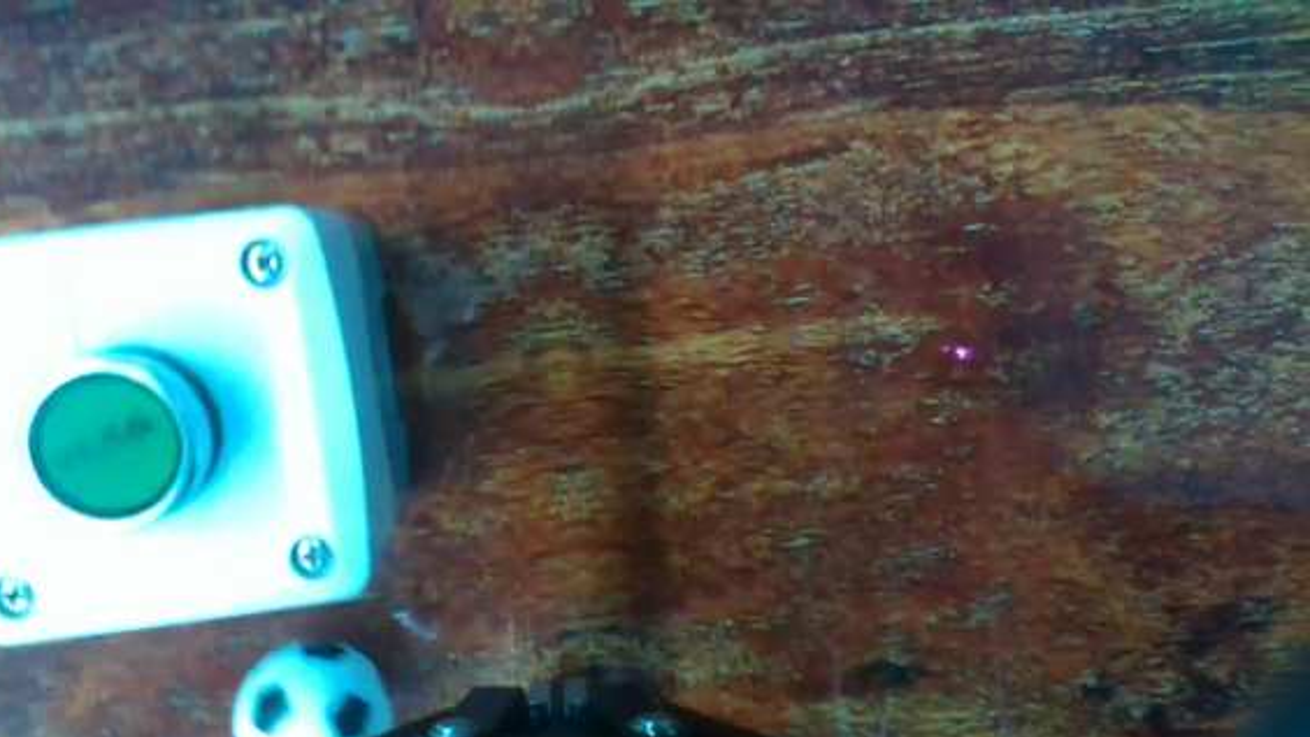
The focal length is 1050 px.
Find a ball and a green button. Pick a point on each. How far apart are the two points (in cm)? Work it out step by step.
Ball: pixel (310, 700), depth ≈ 25.0 cm
Green button: pixel (149, 431), depth ≈ 17.1 cm
Gap across the image ≈ 6.6 cm
Depth gap = 25.0 − 17.1 = 7.9 cm
Distance = √(gap across the image² + depth gap²) = √(6.6² + 7.9²) = 10.3 cm
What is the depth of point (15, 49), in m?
0.24
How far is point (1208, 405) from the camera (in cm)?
26.8
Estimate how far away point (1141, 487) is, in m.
0.27
